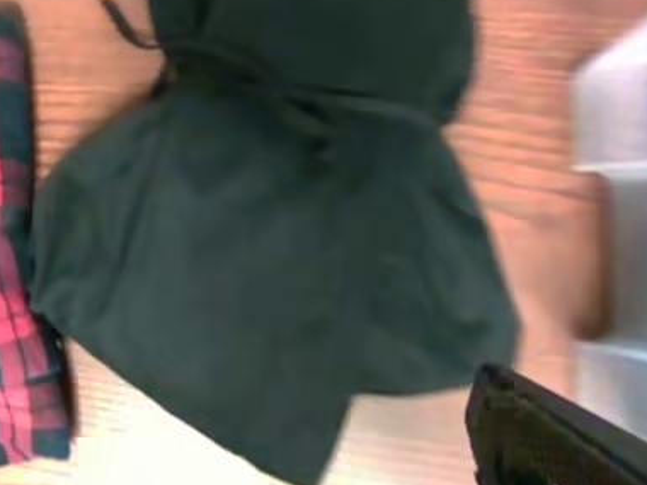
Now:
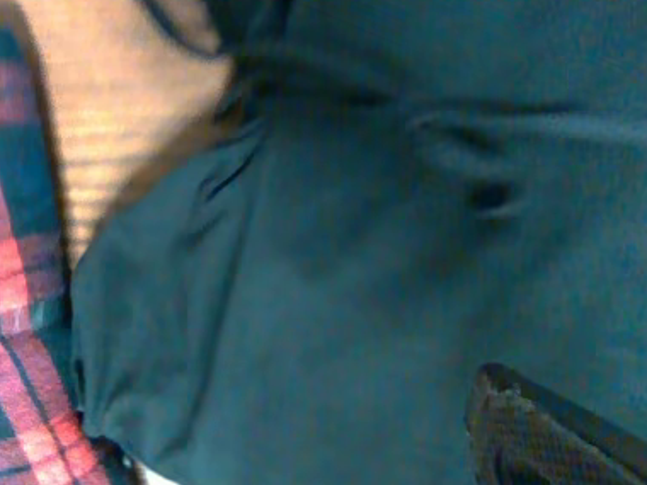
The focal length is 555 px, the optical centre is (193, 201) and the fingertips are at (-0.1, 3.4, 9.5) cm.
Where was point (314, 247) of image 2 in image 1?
[203, 175]
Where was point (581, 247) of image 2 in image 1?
[378, 187]
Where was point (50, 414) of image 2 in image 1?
[6, 287]
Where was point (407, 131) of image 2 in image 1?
[270, 102]
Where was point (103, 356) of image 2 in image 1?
[50, 249]
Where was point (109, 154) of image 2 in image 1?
[73, 117]
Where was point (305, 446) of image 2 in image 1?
[185, 317]
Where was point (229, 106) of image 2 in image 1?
[159, 85]
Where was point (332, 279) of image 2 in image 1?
[213, 197]
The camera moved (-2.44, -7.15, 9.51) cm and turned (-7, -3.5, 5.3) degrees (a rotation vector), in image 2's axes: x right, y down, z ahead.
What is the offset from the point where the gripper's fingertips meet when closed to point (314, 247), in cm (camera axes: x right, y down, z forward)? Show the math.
Same point in image 1: (203, 175)
Lens distortion: small
With the camera's turn undone = (203, 175) rotated by (7, 3.5, -5.3) degrees = (232, 104)
Parallax in y = 104 - 247 = -143 px
Pixels from centre = 104 - 201 = -97 px
Depth = (focal length * move down - pixels from centre * move ahead) / parallax = (555 * (-7.15) - (-97) * 9.51) / (-143) = (-3968.25 - (-922.47)) / (-143) = -3045.78 / (-143) = 21.3 cm
Right of the camera = (x - centre x) * depth / focal length = (314 - 193) * 21.3 / 555 = 4.6 cm
Down from the camera = (y - centre y) * depth / focal length = (247 - 201) * 21.3 / 555 = 1.8 cm
Offset = (right, down, depth) - fingertips = (4.6, 1.8, 21.3) - (-0.1, 3.4, 9.5) = (4.7, -1.6, 11.8) cm
Would closing now pinch that exact spot? no
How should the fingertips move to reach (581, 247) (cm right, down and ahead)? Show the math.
Same point in image 1: (378, 187)
Lens distortion: small
With the camera's turn undone = (378, 187) rotated by (7, 3.5, -5.3) degrees = (414, 98)
Parallax in x = 414 - 581 = -167 px
Pixels from centre = 414 - 193 = 221 px
Depth = (focal length * move right - pixels from centre * move ahead) / parallax = (555 * (-2.44) - 221 * 9.51) / (-167) = (-1354.2 - 2101.71) / (-167) = -3455.91 / (-167) = 20.7 cm
Right of the camera = (x - centre x) * depth / focal length = (581 - 193) * 20.7 / 555 = 14.5 cm
Down from the camera = (y - centre y) * depth / focal length = (247 - 201) * 20.7 / 555 = 1.7 cm
Offset = (right, down, depth) - fingertips = (14.5, 1.7, 20.7) - (-0.1, 3.4, 9.5) = (14.6, -1.7, 11.2) cm
Would closing now pinch that exact spot? no
